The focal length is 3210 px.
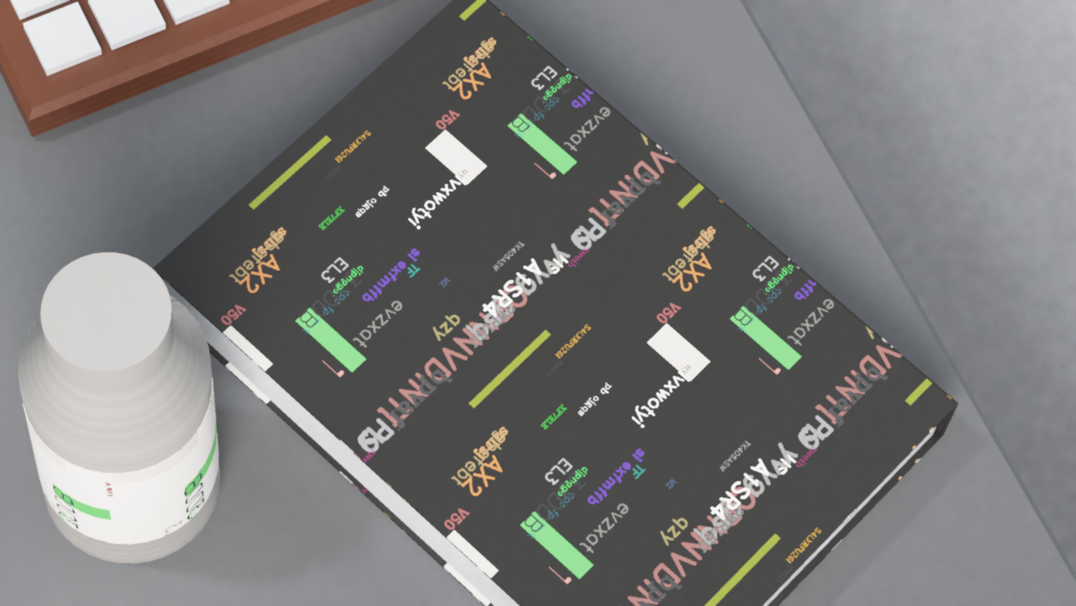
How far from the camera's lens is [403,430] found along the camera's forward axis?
2.706 feet

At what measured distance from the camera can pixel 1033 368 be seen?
1508mm

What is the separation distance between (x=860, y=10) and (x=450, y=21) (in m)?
0.686

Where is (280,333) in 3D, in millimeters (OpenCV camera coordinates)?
(-67, 8, 834)

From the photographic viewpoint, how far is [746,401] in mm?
834

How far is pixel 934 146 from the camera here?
4.966ft

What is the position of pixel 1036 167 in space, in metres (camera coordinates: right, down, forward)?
(0.219, -0.059, 1.411)

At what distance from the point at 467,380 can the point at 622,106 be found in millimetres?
105

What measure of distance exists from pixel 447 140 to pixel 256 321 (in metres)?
0.073

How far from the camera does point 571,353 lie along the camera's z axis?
836 mm

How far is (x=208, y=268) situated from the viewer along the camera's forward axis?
2.755 ft

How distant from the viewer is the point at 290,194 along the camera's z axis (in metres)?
0.850

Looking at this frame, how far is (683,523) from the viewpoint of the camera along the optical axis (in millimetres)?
819

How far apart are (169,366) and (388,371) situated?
0.299 feet

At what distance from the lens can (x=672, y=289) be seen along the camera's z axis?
845mm

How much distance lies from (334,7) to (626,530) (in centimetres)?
17.8

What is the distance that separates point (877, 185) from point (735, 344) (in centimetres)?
77.8

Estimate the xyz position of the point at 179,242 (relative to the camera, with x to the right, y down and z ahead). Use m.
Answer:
(-0.097, -0.016, 0.868)
